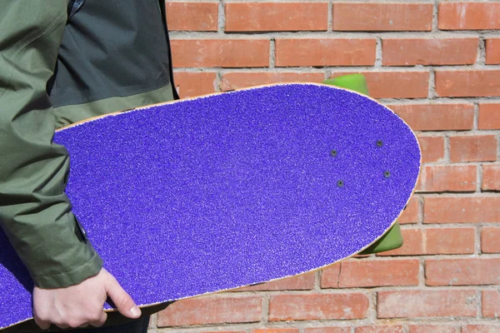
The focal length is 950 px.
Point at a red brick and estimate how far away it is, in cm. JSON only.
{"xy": [212, 310], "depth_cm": 207.3}
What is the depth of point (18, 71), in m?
1.287
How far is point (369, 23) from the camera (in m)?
1.974
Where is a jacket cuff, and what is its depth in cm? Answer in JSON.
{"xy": [72, 273], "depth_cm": 134.1}
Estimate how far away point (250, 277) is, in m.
1.549
